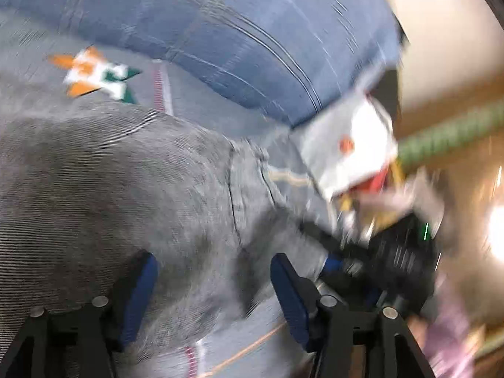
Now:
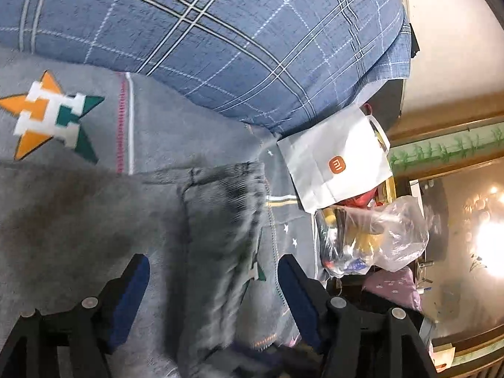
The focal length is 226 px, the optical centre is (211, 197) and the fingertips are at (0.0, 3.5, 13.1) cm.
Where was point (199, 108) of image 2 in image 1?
[218, 95]
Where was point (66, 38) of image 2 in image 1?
[107, 21]
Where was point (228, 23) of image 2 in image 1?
[241, 15]
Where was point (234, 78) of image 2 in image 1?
[247, 65]
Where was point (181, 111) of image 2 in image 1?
[205, 92]
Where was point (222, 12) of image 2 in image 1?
[237, 6]
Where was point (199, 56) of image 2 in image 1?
[217, 44]
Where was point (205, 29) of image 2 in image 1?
[222, 20]
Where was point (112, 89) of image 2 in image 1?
[148, 67]
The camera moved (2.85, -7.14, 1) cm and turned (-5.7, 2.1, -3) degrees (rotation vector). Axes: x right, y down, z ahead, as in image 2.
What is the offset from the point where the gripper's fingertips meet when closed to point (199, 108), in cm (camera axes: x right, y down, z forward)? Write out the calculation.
Match in image 1: (218, 95)
Lens distortion: too large to triangulate
Depth by eye ~ 31.0 cm
Right of the camera ~ -1.8 cm
Down from the camera ~ -12.9 cm
From the fingertips = (right, down, depth) - fingertips = (-1.8, -12.9, 31.0) - (0.0, 3.5, 13.1) = (-1.8, -16.4, 17.9) cm
Would closing now pinch that exact spot? no
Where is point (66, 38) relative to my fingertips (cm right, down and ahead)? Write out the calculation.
Match in image 1: (107, 21)
Lens distortion: too large to triangulate
Depth by eye ~ 15.1 cm
Right of the camera ~ -14.9 cm
Down from the camera ~ -16.3 cm
From the fingertips = (right, down, depth) - fingertips = (-14.9, -16.3, 15.1) - (0.0, 3.5, 13.1) = (-14.9, -19.8, 2.0) cm
Would closing now pinch that exact spot? no
